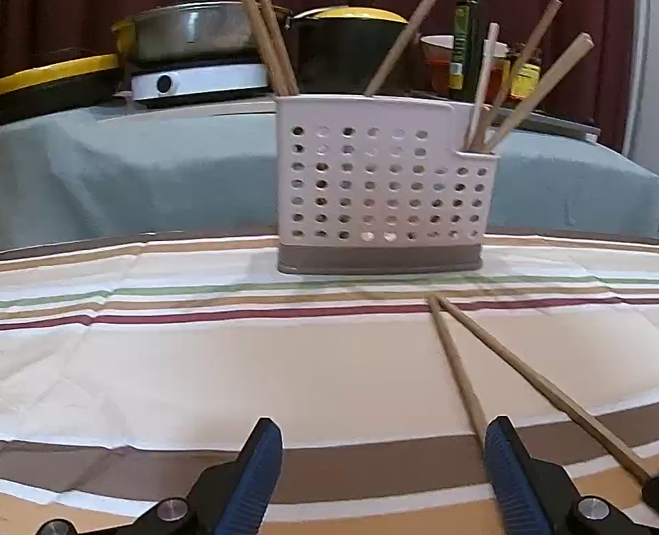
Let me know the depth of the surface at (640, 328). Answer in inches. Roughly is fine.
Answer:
Approximately 11 in.
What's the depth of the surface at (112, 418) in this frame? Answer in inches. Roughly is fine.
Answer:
I'd estimate 8 in.
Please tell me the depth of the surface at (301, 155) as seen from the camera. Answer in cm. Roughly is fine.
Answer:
32 cm or so.
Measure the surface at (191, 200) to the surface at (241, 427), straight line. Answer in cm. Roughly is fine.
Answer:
About 43 cm.
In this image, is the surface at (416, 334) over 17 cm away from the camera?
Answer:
Yes
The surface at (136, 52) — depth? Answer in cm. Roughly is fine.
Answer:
Roughly 60 cm.
